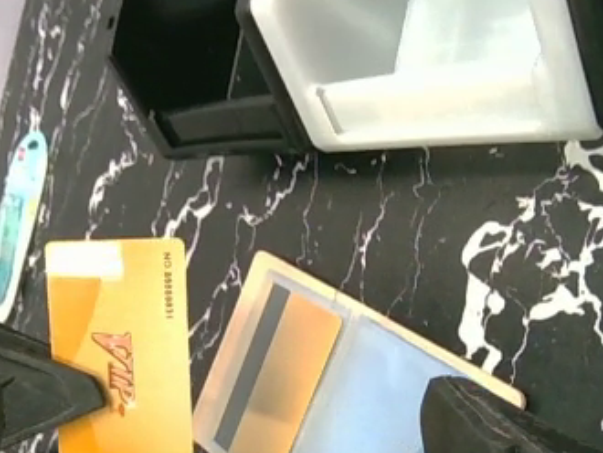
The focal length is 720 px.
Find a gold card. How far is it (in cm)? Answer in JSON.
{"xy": [116, 291], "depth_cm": 26.8}
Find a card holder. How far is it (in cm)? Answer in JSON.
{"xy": [307, 410], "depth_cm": 31.8}
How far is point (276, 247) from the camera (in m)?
0.360
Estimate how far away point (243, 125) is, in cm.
33.4
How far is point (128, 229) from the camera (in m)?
0.475
